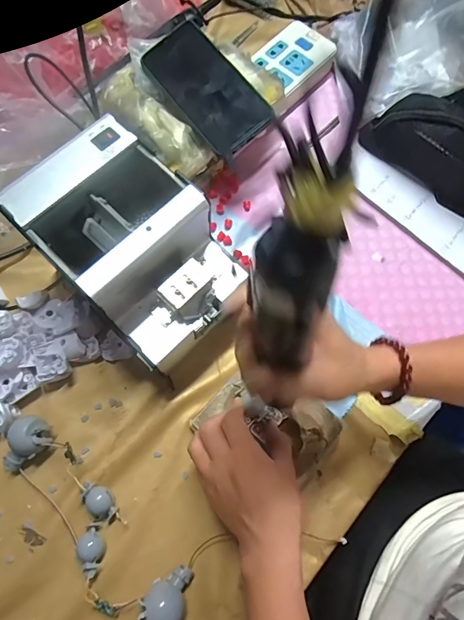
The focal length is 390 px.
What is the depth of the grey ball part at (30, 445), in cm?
36.9
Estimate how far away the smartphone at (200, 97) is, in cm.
43.9
